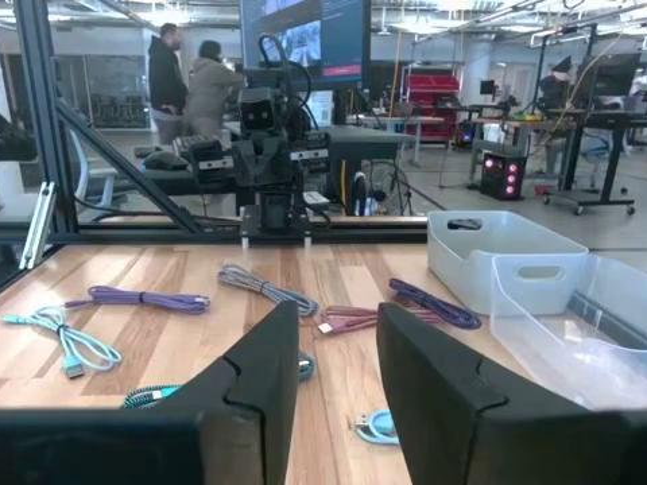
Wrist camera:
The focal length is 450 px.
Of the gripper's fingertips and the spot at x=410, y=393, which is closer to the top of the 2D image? The gripper's fingertips.
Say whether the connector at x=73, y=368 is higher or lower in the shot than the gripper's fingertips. Lower.
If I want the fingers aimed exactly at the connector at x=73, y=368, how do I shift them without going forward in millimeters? 221 mm to the left; 191 mm down.
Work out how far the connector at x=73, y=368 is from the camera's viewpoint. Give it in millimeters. 410 mm.
